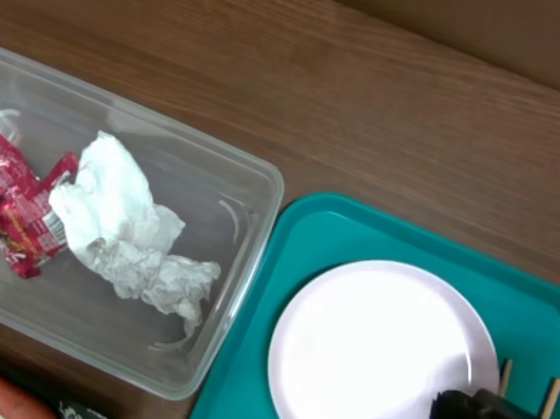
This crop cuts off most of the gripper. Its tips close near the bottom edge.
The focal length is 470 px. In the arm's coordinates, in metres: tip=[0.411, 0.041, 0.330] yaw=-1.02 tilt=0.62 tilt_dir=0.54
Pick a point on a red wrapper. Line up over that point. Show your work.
Red wrapper: pixel (26, 223)
Spot straight below the gripper: (206, 342)
Error right in the image ≈ -0.159 m
Error up in the image ≈ 0.099 m
Image right, in the arm's axes = (cos(yaw), sin(yaw)) = (cos(-1.02), sin(-1.02)) = (0.523, -0.852)
Image up, in the arm's axes = (-sin(yaw), cos(yaw)) = (0.852, 0.523)
Move = error right × image right + error up × image up = -0.159 × (0.523, -0.852) + 0.099 × (0.852, 0.523) = (0.001, 0.187) m
New position = tip + move = (0.411, 0.041) + (0.001, 0.187) = (0.412, 0.228) m
Length of the move = √(0.001² + 0.187²) = 0.187 m
Lined up already (within 0.02 m)? 0.187 ≥ 0.02, so no
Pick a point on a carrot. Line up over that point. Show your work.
Carrot: pixel (23, 409)
Spot straight below the gripper: (206, 342)
Error right in the image ≈ -0.156 m
Error up in the image ≈ -0.061 m
Image right, in the arm's axes = (cos(yaw), sin(yaw)) = (cos(-1.02), sin(-1.02)) = (0.523, -0.852)
Image up, in the arm's axes = (-sin(yaw), cos(yaw)) = (0.852, 0.523)
Move = error right × image right + error up × image up = -0.156 × (0.523, -0.852) + (-0.061) × (0.852, 0.523) = (-0.134, 0.101) m
New position = tip + move = (0.411, 0.041) + (-0.134, 0.101) = (0.277, 0.142) m
Length of the move = √((-0.134)² + 0.101²) = 0.168 m
Lined up already (within 0.02 m)? 0.168 ≥ 0.02, so no
